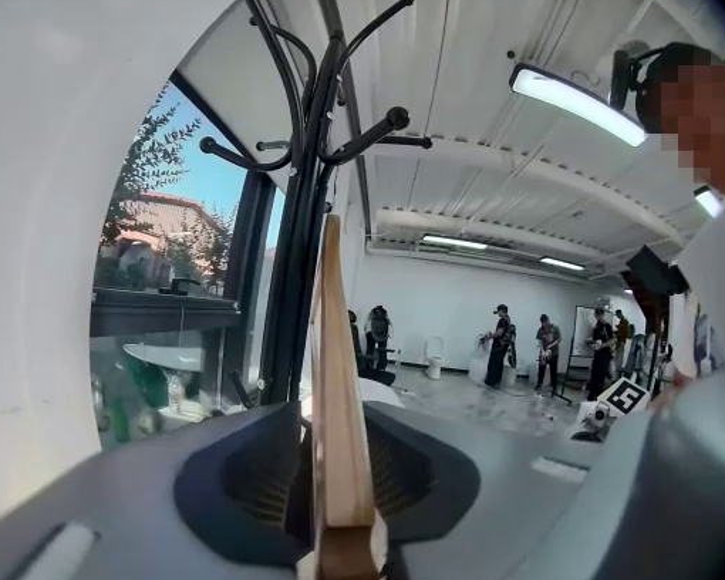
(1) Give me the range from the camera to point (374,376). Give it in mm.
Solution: 2360 millimetres
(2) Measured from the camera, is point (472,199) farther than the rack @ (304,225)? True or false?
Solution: true
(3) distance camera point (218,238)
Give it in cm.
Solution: 80.5 centimetres
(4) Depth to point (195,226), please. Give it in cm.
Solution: 67.0 centimetres
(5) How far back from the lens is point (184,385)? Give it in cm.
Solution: 86.8 centimetres
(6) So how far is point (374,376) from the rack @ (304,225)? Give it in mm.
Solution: 2379 millimetres
